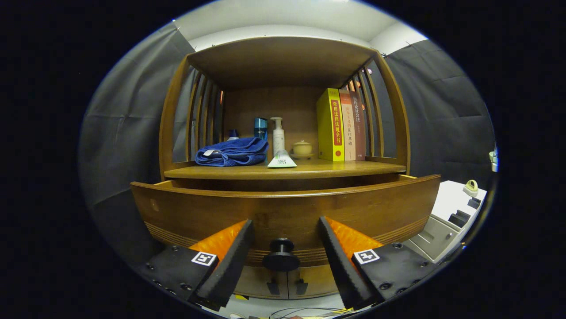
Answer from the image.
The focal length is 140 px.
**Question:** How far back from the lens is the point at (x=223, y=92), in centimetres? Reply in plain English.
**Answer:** Seen from the camera, the point at (x=223, y=92) lies at a depth of 57 cm.

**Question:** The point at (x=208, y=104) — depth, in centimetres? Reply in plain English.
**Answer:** The point at (x=208, y=104) has a depth from the camera of 45 cm.

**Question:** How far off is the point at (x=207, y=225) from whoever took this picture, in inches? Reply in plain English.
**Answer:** Relative to the camera, the point at (x=207, y=225) sits at a depth of 6 in.

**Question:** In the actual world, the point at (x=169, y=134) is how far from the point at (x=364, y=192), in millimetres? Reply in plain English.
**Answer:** The point at (x=169, y=134) and the point at (x=364, y=192) sit about 426 mm from each other.

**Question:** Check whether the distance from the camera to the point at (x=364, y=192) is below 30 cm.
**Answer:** Yes

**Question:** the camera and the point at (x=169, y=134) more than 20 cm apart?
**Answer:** Yes

